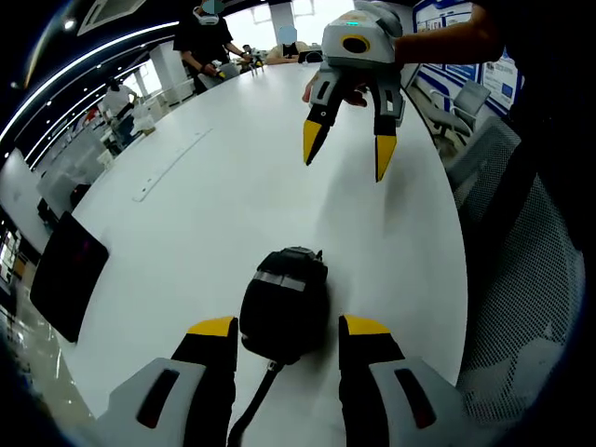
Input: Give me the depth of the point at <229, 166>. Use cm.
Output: 35.1
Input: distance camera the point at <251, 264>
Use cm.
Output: 22.4
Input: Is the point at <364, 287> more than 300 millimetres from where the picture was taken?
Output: No.
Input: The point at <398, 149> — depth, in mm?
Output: 325
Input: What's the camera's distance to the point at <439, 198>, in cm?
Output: 24.5
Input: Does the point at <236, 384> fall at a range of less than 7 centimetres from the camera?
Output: No.
